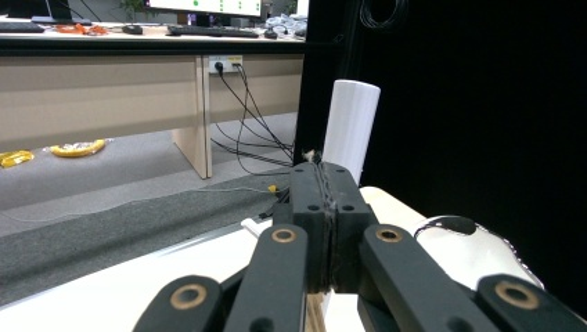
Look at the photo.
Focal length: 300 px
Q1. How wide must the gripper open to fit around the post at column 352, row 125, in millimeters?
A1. 19 millimeters.

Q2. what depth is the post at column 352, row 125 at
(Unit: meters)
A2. 0.125 meters.

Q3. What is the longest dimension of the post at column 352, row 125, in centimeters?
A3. 3.4 centimeters.

